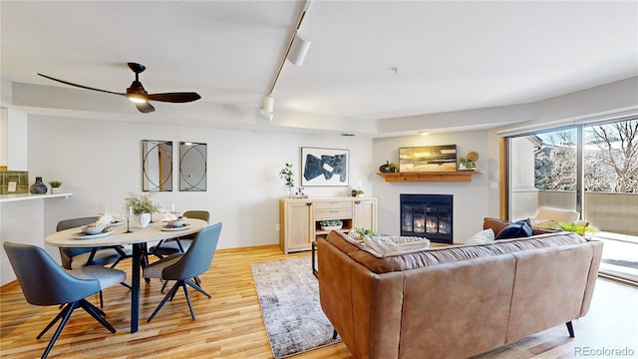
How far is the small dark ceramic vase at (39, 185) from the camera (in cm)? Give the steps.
Endpoints: (29, 188), (48, 188)
True size: about 23.0 cm
Size in the image = 48 - 29 = 19 px
Focal length: about 250 px
Distance = focal length * true size / size in the image = 250 * 23.0 / 19 = 302.6 cm
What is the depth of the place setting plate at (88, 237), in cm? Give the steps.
Endpoints: (70, 236), (112, 233)
True size: about 34.3 cm
Size in the image = sqrt((112 - 70)^2 + (236 - 233)^2) = 42 px
Distance = focal length * true size / size in the image = 250 * 34.3 / 42 = 204.2 cm
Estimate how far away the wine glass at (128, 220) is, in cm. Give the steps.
Endpoints: (128, 205), (128, 233)
True size: about 27.1 cm
Size in the image = 233 - 205 = 28 px
Distance = focal length * true size / size in the image = 250 * 27.1 / 28 = 242.0 cm
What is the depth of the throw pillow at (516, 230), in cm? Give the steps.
Endpoints: (495, 237), (532, 228)
True size: about 32.3 cm
Size in the image = sqrt((532 - 495)^2 + (237 - 228)^2) = 38 px
Distance = focal length * true size / size in the image = 250 * 32.3 / 38 = 212.5 cm
